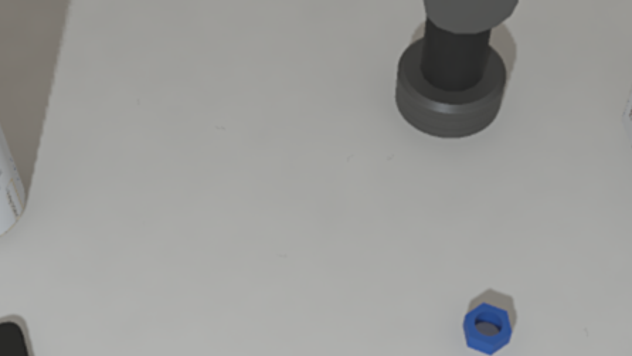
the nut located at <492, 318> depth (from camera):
68.6cm
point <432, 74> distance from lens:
74.9cm
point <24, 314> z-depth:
69.3cm
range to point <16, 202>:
72.1cm
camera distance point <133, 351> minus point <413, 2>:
-17.3cm
